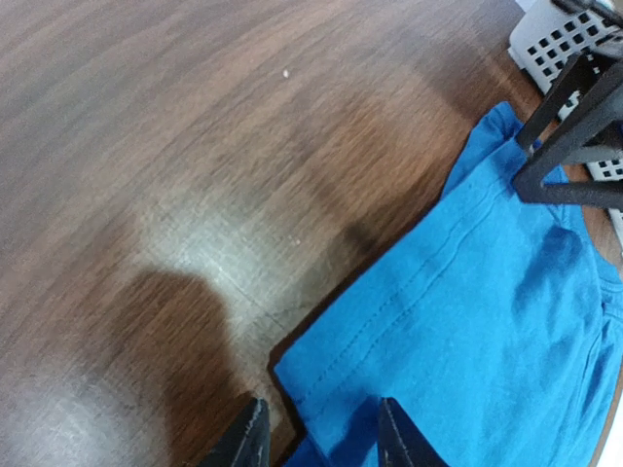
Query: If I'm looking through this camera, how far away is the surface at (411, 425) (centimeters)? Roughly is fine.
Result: Roughly 7 cm.
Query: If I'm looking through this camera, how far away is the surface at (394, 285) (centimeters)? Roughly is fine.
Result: Roughly 11 cm.
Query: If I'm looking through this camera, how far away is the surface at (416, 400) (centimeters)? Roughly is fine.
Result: Roughly 10 cm.
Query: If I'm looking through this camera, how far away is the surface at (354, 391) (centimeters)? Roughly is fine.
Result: Roughly 9 cm.
